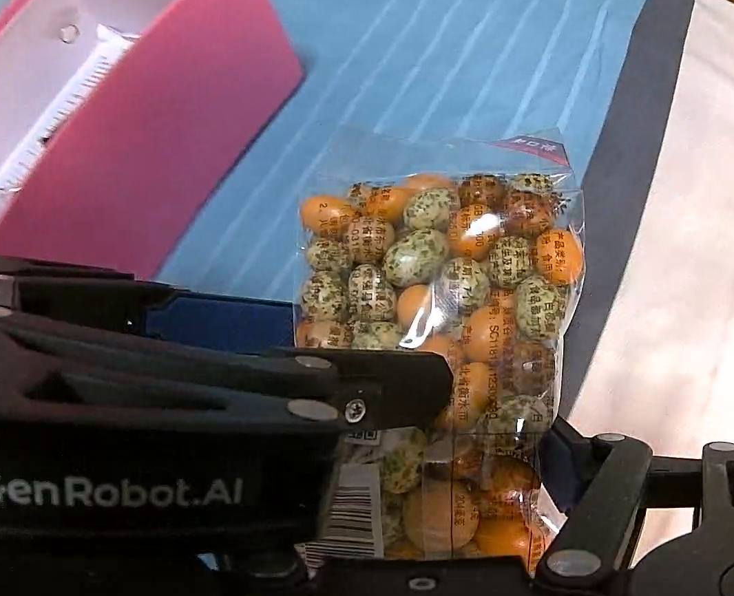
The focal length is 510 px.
Pixel column 357, row 310 and pixel column 89, row 47: which is further from the camera?
a: pixel column 357, row 310
b: pixel column 89, row 47
b: pixel column 89, row 47
How far are pixel column 111, row 190 and pixel column 157, row 54 from each other?
a: 1.8 cm
b: 7.2 cm
c: 3.6 cm
d: 0.9 cm
b: 7.2 cm
Say the depth of pixel column 646, row 199.
a: 40.6 cm
b: 20.8 cm
b: 20.8 cm
Of pixel column 157, row 54 and pixel column 248, row 34, which has the smaller depth?
a: pixel column 248, row 34
b: pixel column 157, row 54
b: pixel column 157, row 54
Say whether pixel column 412, row 498 is located less than 5 cm from the camera that shot this.
a: No
b: Yes
a: No
Depth to pixel column 111, row 190, please.
a: 15.2 cm
b: 23.8 cm
b: 23.8 cm
